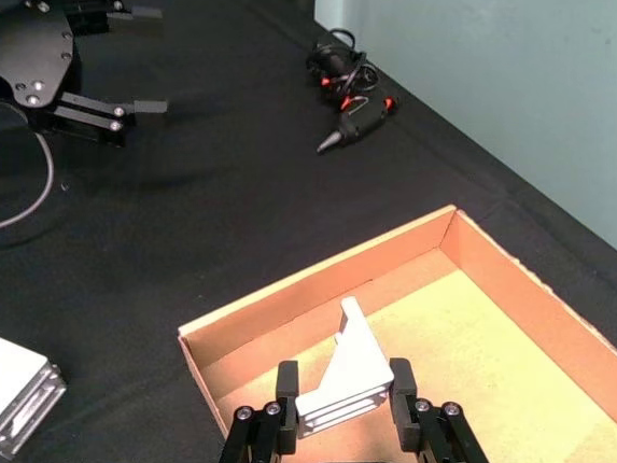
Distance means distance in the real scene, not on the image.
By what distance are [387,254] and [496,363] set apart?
0.096 metres

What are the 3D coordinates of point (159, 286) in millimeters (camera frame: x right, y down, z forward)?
(-97, 36, 277)

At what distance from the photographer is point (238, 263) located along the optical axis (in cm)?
29.6

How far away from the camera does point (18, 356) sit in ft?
0.664

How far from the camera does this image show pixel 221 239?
12.16 inches

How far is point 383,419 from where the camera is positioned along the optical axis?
0.232 m

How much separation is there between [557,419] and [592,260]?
0.147 metres

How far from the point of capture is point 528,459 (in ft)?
0.740

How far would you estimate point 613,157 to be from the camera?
0.570m

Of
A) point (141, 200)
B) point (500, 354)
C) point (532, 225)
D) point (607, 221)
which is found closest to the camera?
point (500, 354)

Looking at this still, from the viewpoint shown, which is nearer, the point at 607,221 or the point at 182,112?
the point at 182,112

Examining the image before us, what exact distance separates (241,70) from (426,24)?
46.2 cm

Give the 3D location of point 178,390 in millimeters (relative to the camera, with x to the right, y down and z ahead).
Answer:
(-72, 88, 234)

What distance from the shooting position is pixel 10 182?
325mm

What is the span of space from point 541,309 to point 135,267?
265mm

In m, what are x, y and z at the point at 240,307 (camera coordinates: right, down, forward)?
(-0.036, 0.041, 0.228)

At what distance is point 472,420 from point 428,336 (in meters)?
0.054

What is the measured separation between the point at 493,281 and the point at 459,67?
22.61 inches

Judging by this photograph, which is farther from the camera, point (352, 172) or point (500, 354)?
point (352, 172)

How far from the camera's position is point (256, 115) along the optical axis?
1.372 feet

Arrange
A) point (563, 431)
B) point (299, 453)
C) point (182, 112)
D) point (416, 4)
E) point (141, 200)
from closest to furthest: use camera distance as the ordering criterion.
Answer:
point (299, 453)
point (563, 431)
point (141, 200)
point (182, 112)
point (416, 4)

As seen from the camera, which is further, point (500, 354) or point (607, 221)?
point (607, 221)

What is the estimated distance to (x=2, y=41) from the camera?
9.22 inches
